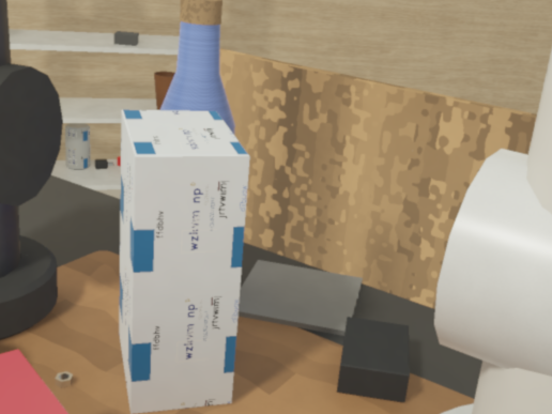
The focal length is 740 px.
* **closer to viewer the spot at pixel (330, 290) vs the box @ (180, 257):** the box @ (180, 257)
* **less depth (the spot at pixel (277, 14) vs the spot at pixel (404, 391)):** the spot at pixel (404, 391)
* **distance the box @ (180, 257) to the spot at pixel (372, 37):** 255.1 cm
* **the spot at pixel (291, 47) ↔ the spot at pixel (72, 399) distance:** 241.2 cm
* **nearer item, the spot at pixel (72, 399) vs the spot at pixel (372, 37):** the spot at pixel (72, 399)
